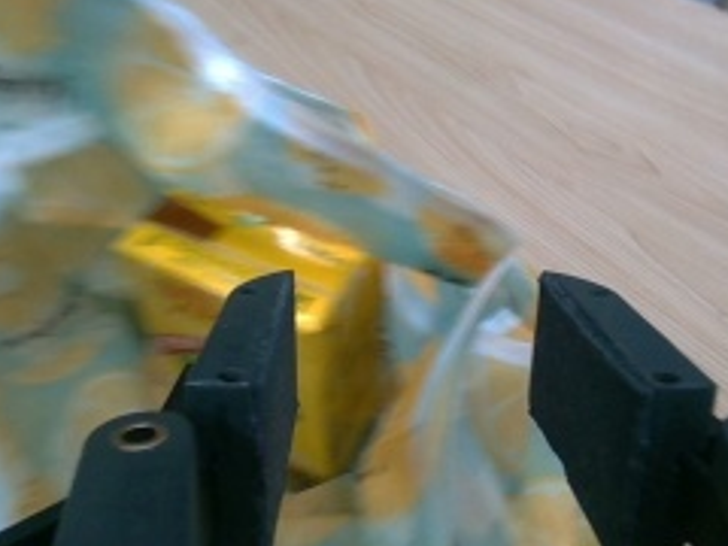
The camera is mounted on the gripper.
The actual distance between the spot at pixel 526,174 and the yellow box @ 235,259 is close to 22.6 centimeters.
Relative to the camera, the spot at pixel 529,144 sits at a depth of 37.6 centimeters.
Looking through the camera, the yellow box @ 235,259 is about 17.6 centimeters away.
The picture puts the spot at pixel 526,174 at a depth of 35.9 centimeters.
